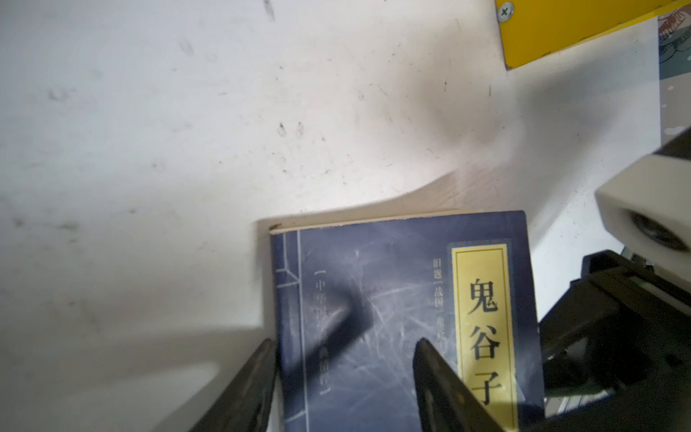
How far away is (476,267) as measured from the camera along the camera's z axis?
12.0cm

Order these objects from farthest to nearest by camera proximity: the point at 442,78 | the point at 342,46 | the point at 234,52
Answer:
the point at 442,78 > the point at 342,46 > the point at 234,52

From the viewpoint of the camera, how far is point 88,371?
70 mm

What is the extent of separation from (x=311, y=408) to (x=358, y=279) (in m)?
0.05

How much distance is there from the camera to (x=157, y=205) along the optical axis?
0.08 m

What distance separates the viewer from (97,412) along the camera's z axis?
0.237 feet

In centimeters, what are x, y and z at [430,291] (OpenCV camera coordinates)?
(4.0, 3.5, 11.4)

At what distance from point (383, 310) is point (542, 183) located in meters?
0.21

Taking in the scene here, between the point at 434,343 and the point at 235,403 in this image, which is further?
the point at 434,343

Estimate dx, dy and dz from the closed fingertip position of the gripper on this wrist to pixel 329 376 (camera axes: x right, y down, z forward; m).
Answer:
(-0.005, 0.012, 0.004)

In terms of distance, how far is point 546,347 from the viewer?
0.13m

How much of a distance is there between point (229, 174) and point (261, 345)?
0.06m

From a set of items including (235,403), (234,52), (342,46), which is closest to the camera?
(235,403)

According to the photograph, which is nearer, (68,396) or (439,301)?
(68,396)

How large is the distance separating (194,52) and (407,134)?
9.5 centimetres

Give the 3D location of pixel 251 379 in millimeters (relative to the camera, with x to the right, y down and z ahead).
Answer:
(-28, 47, 72)

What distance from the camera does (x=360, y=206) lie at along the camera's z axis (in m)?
0.12

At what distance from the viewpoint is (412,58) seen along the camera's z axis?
12.8cm

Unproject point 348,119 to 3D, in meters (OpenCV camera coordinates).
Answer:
(0.002, -0.038, 0.109)

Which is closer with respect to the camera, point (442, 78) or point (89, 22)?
point (89, 22)

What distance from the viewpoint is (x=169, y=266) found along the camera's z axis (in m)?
0.08

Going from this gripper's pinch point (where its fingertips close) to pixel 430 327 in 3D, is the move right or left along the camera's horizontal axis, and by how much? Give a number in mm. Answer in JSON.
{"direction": "right", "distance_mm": 41}

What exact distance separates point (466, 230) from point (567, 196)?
0.717 ft

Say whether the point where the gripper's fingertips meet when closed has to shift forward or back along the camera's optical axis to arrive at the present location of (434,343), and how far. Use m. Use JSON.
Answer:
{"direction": "forward", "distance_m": 0.020}

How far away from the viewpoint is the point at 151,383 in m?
0.08

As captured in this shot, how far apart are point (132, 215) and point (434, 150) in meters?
0.14

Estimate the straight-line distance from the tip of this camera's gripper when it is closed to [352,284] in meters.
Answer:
0.02
